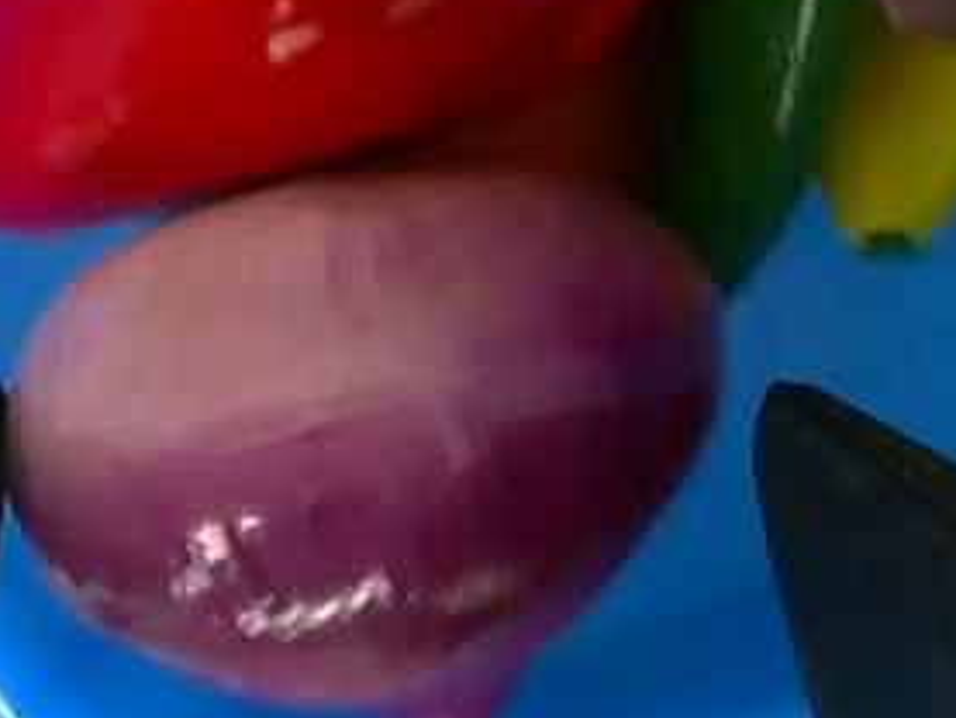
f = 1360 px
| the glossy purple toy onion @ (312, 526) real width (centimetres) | 6.7 |
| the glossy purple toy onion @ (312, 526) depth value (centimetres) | 12.1 |
